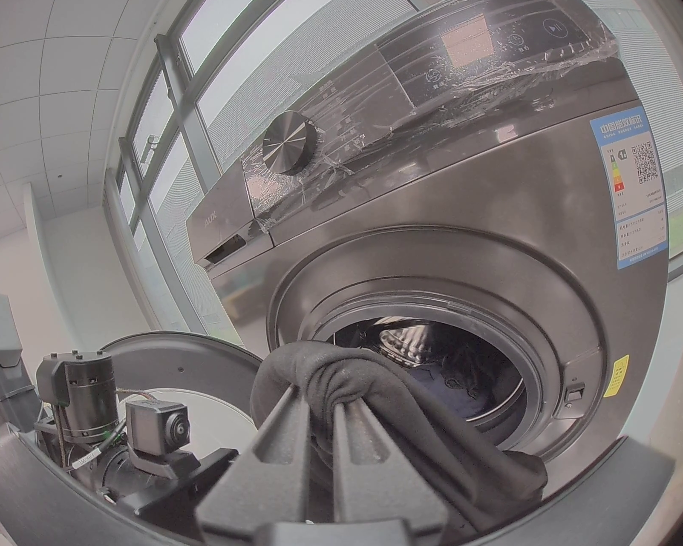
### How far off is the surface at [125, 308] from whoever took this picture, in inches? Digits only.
92.6

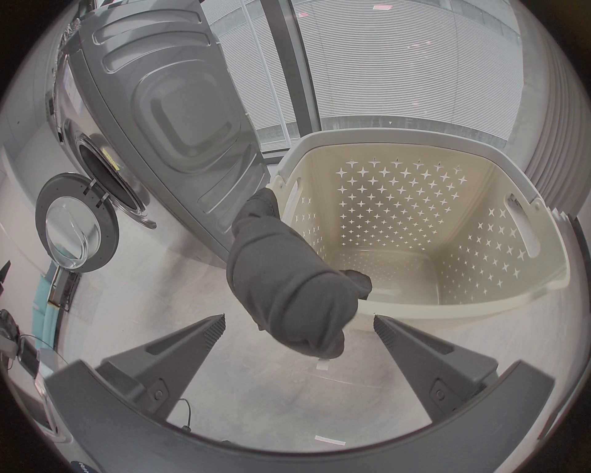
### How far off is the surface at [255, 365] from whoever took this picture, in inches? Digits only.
13.7

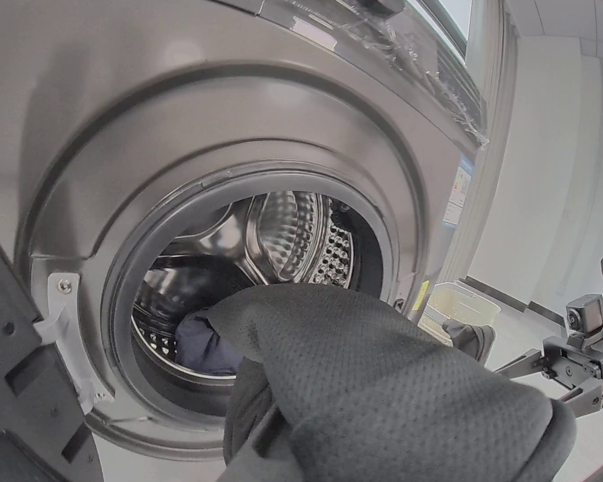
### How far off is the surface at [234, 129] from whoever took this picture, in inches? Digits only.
5.8

